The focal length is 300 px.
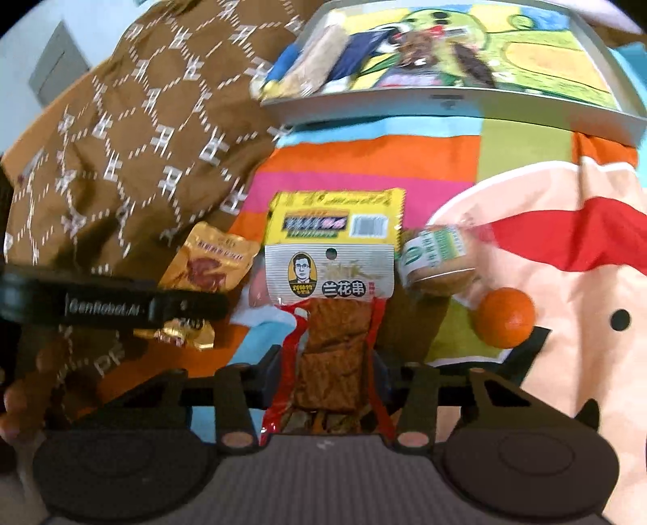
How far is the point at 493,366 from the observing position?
148 mm

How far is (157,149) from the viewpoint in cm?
29.6

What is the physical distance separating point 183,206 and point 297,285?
0.186 meters

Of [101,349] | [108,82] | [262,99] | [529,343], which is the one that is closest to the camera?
[529,343]

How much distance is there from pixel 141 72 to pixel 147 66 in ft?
0.041

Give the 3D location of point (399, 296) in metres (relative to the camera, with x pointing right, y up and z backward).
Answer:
(0.048, -0.010, -0.191)

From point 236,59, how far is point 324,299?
29.0 cm

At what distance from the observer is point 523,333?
137 millimetres

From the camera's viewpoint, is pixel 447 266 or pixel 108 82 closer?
pixel 447 266

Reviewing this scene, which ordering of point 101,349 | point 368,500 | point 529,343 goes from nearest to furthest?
point 368,500 < point 529,343 < point 101,349

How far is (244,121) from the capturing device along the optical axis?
0.273 m

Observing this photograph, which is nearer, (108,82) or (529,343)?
(529,343)

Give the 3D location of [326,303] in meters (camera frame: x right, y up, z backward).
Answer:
(0.000, -0.012, -0.166)

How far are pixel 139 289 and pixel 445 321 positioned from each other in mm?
169

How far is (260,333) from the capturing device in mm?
203

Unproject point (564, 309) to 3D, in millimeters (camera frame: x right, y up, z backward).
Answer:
(153, -18, -147)

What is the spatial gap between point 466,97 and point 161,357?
308 millimetres

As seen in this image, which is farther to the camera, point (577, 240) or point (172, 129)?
point (172, 129)

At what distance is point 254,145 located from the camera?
287 mm

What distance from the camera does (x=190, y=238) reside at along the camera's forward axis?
0.694ft

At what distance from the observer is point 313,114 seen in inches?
9.70

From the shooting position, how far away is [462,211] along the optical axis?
0.199 metres

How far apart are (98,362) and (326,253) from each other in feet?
0.686
